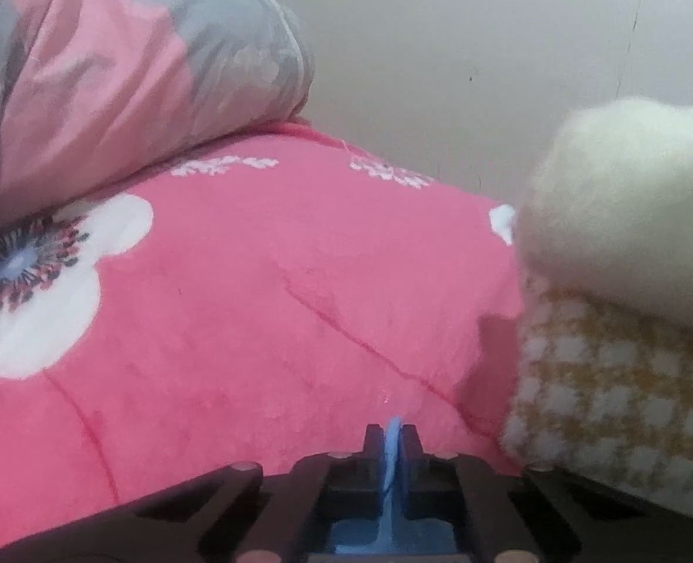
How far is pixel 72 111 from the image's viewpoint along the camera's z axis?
0.880 ft

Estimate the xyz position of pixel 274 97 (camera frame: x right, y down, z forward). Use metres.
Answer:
(-0.082, -0.204, 0.448)

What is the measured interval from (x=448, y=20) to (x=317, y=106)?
55.8 cm

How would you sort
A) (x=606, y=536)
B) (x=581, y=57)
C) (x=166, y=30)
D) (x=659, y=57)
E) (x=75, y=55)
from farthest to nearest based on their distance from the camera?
(x=581, y=57)
(x=659, y=57)
(x=166, y=30)
(x=75, y=55)
(x=606, y=536)

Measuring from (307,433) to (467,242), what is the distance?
0.179 metres

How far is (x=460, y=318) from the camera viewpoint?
22.5 centimetres

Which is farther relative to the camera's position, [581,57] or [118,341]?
[581,57]

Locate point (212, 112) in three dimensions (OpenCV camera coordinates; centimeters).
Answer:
(-13.1, -16.3, 38.5)

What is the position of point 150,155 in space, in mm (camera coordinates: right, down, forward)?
(-177, -116, 354)

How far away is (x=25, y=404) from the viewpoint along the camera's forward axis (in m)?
0.168

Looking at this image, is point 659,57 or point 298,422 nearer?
point 298,422

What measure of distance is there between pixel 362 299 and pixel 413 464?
5.71 inches

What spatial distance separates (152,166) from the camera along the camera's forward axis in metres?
0.382

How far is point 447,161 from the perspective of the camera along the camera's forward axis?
3.686 feet

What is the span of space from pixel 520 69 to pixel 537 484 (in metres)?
1.032

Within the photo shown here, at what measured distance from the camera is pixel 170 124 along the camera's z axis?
0.350m

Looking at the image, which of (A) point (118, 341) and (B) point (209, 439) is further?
(A) point (118, 341)

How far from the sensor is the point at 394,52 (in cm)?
107.6

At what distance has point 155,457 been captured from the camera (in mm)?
155

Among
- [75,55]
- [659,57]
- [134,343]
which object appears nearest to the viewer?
[134,343]

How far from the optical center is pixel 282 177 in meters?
0.362

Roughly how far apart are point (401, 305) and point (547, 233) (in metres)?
0.133

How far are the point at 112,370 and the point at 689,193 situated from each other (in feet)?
0.755
